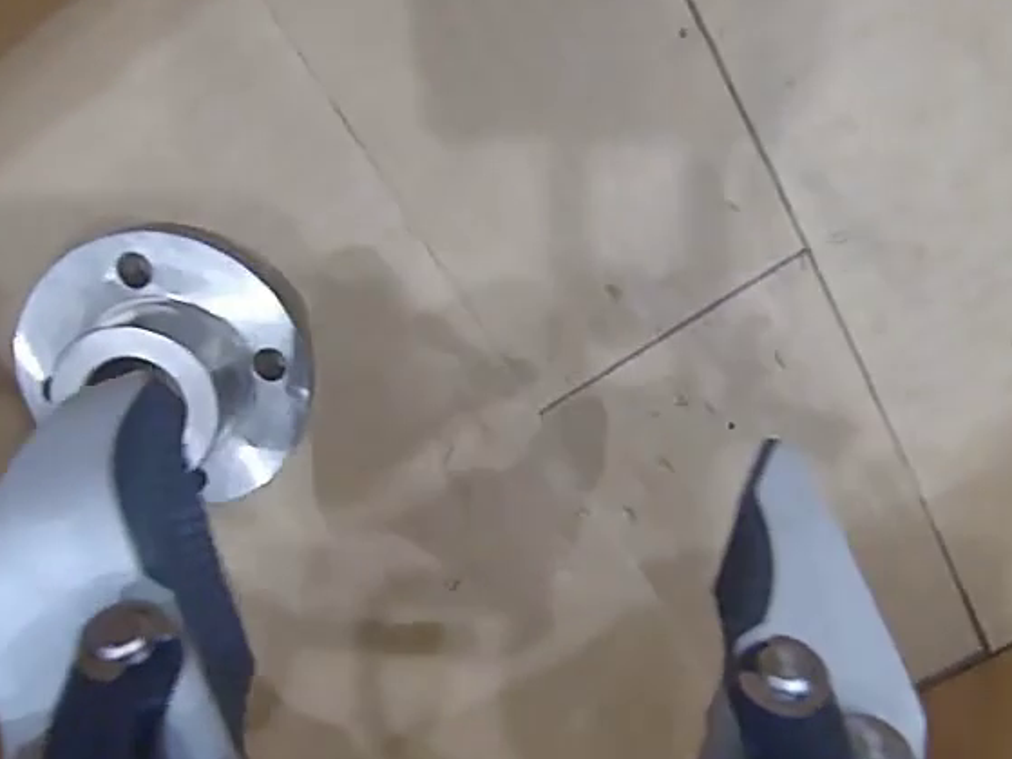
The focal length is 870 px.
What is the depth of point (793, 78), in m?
0.154
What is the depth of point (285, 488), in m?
0.183
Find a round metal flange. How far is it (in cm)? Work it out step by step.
Pixel: (174, 301)
Edges: (34, 286), (307, 413)
Size in the image = sqrt((307 - 34)^2 + (413 - 286)^2) = 301 px
Real size ≈ 5.6 cm
Distance = focal length * real size / size in the image = 870 * 5.6 / 301 = 16.2 cm
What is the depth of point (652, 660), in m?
0.203
